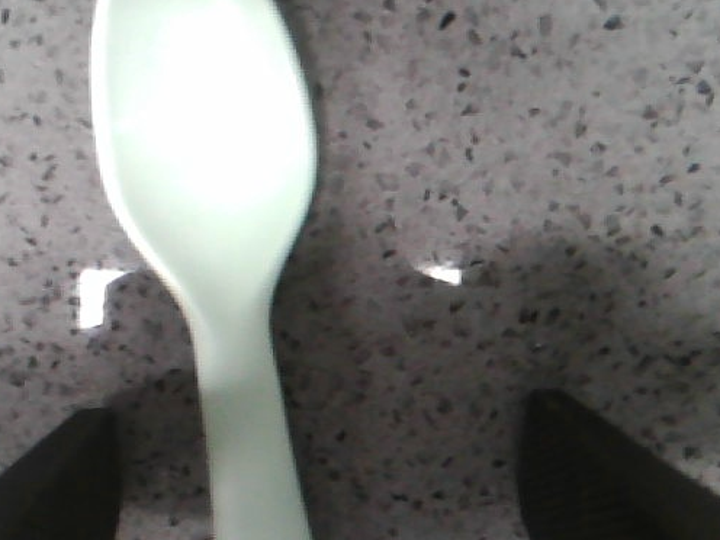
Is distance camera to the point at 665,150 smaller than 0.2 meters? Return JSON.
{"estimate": true}
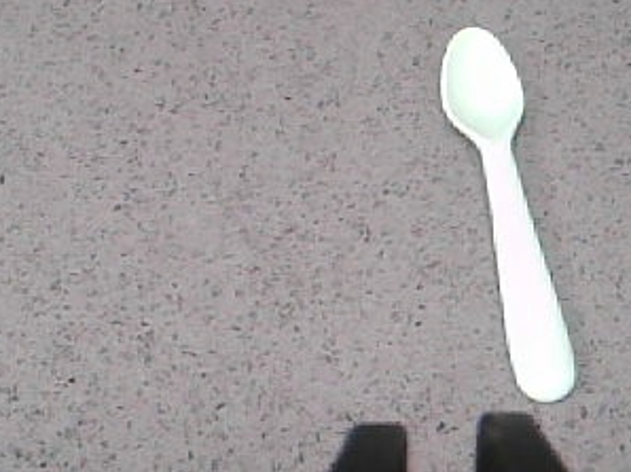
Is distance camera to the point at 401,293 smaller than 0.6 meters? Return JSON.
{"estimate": true}
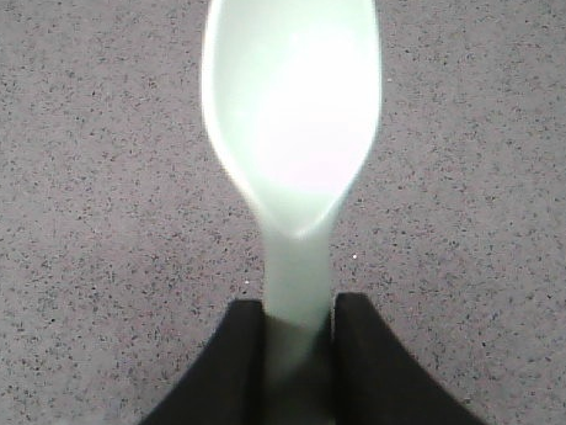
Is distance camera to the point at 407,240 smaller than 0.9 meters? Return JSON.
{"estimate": true}
